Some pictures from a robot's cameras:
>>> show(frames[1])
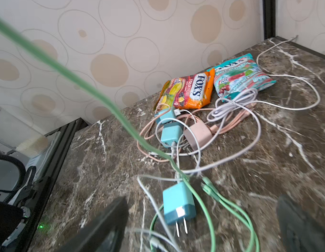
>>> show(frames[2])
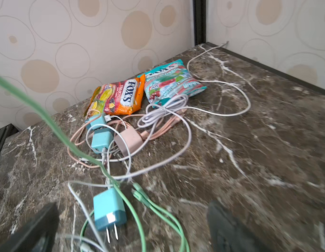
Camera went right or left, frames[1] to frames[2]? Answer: Right.
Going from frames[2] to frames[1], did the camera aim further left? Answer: Yes.
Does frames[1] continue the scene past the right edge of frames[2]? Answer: No.
